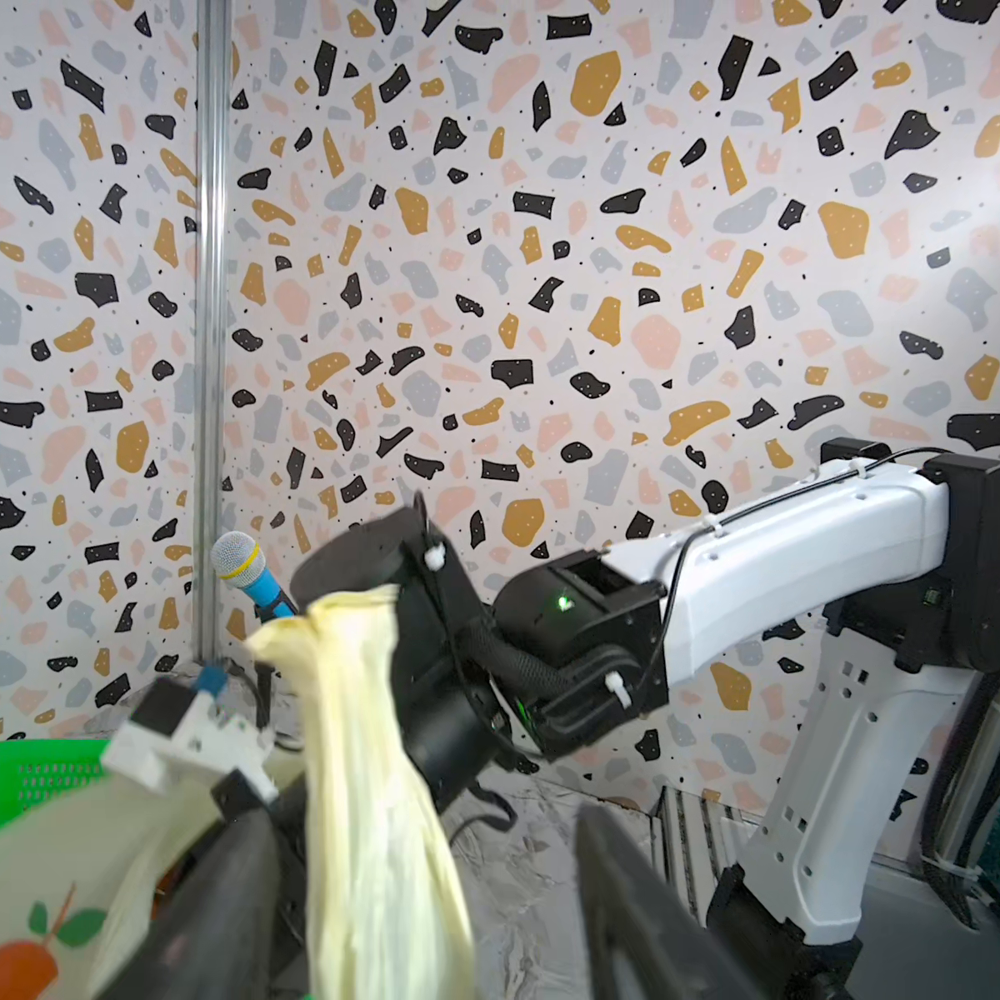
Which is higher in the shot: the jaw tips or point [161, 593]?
Point [161, 593].
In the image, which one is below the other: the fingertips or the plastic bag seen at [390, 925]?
The plastic bag seen at [390, 925].
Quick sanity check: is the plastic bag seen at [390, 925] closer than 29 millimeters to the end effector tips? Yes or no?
Yes.
